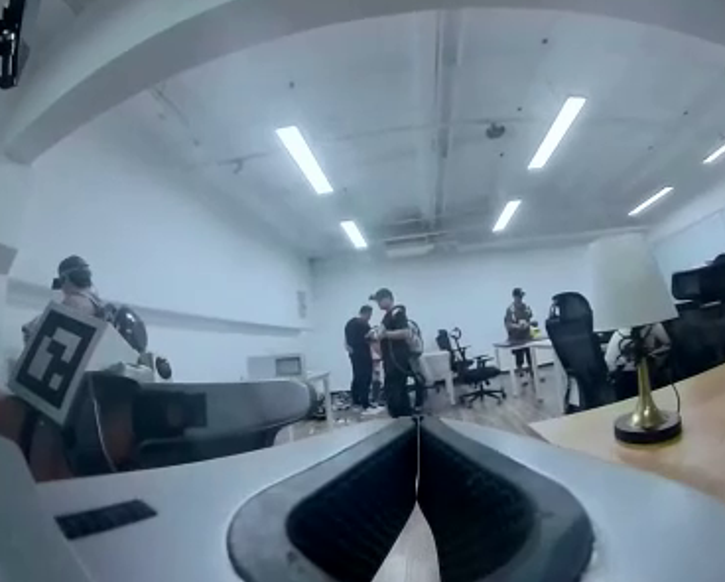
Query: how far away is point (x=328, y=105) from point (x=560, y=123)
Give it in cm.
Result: approx. 240.6 cm
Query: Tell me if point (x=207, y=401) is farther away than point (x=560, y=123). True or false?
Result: false
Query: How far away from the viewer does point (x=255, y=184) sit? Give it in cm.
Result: approx. 419.6 cm
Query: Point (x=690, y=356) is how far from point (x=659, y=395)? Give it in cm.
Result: approx. 89.3 cm
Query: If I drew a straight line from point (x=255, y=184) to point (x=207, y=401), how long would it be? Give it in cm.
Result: approx. 459.6 cm
